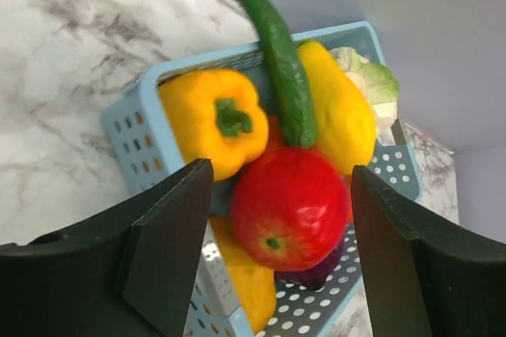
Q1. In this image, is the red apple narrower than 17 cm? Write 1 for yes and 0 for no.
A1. 1

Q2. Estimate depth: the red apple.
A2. about 22.1 cm

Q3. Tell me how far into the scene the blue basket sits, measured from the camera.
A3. about 22.6 cm

